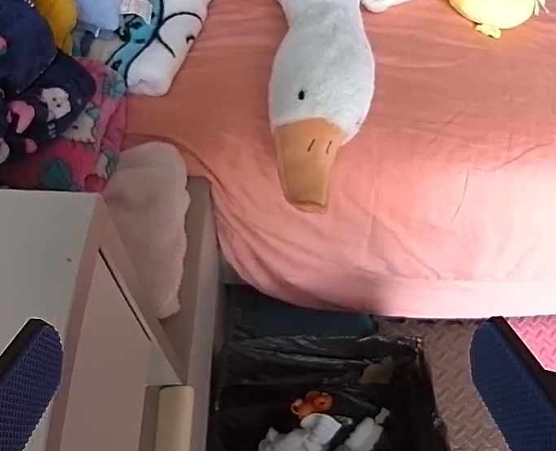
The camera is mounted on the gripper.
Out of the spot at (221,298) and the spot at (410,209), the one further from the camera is the spot at (221,298).
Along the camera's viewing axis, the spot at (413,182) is 67.2 centimetres out.
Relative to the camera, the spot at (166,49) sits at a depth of 65.3 centimetres.
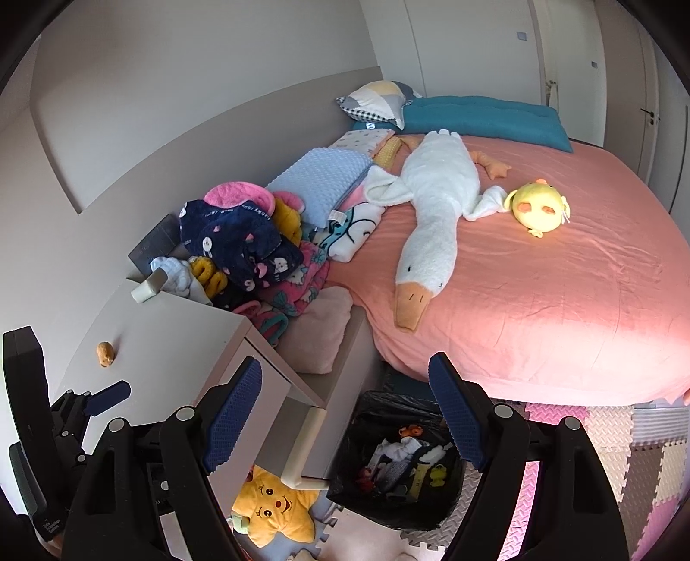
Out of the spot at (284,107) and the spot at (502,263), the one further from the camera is the spot at (284,107).
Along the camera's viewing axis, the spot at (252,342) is 32.6 centimetres out.
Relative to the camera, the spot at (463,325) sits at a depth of 59.2 centimetres.
